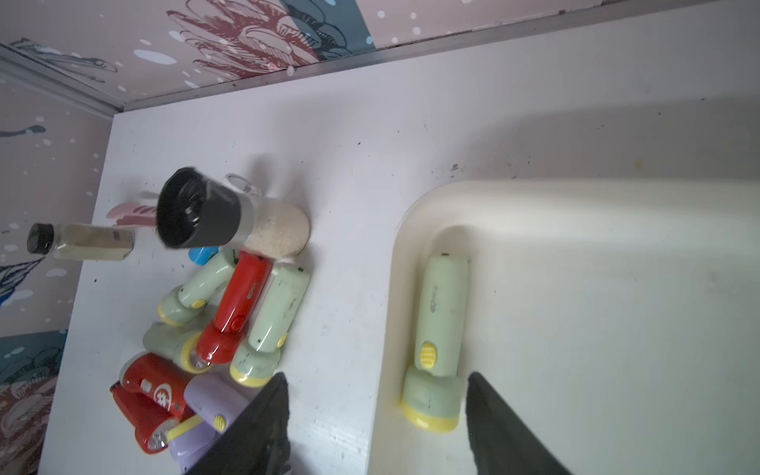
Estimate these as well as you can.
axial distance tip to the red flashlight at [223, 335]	16.1 centimetres.
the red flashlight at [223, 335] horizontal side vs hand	Left.
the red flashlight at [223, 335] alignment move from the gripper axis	17.9 centimetres to the left; 14.4 centimetres down.
